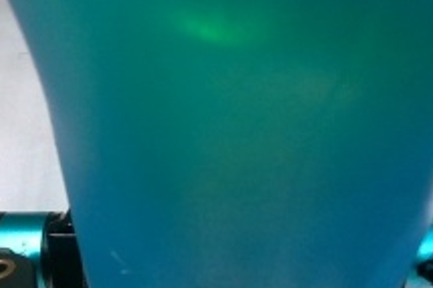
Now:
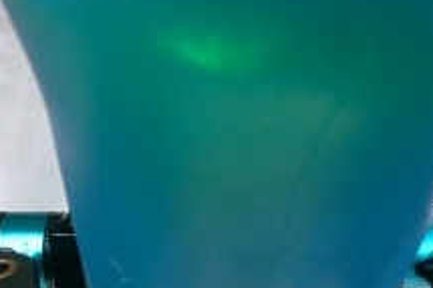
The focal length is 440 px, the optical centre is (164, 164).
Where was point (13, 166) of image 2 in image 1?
[7, 132]
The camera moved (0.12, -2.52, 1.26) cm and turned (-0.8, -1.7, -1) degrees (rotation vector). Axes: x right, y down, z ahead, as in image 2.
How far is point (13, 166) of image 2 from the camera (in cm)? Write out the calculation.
In image 1: (7, 132)
Lens distortion: small
With the camera's turn undone = (7, 132) rotated by (0.8, 1.7, 1) degrees = (22, 124)
Disparity in y = 124 - 166 = -42 px
Pixels from centre = 124 - 164 = -40 px
Depth = (focal length * move down - pixels from centre * move ahead) / disparity = (440 * (-2.52) - (-40) * 1.26) / (-42) = (-1108.8 - (-50.4)) / (-42) = -1058.4 / (-42) = 25.2 cm
